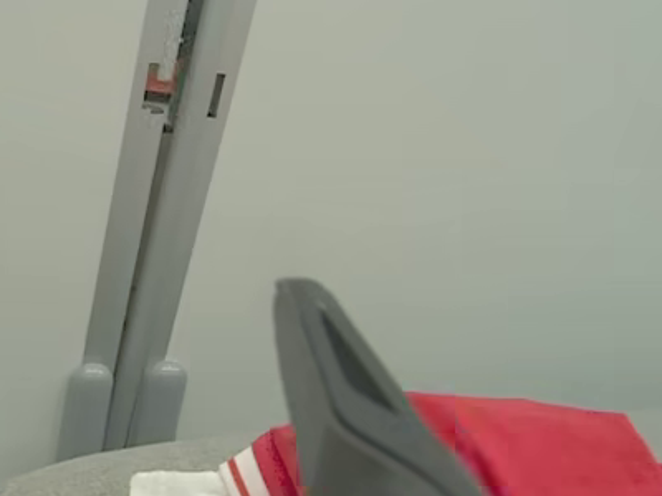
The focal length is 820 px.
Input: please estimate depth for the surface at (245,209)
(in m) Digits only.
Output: 0.680
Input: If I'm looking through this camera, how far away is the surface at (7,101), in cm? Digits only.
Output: 54.3
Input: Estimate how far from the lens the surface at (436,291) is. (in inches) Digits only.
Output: 32.0
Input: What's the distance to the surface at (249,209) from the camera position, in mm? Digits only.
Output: 682
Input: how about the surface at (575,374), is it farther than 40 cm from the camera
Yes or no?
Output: yes
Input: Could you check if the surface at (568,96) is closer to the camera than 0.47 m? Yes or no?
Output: no
